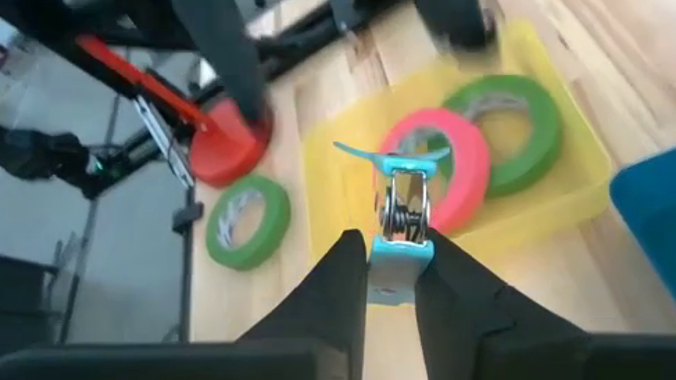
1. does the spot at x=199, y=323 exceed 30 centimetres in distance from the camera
yes
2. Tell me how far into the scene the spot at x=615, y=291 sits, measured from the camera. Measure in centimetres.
The camera is 32.8 centimetres from the spot at x=615, y=291.
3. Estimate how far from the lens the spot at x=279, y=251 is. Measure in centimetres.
The depth is 53.4 centimetres.
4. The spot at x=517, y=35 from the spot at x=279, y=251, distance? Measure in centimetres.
I'd say 34.5 centimetres.
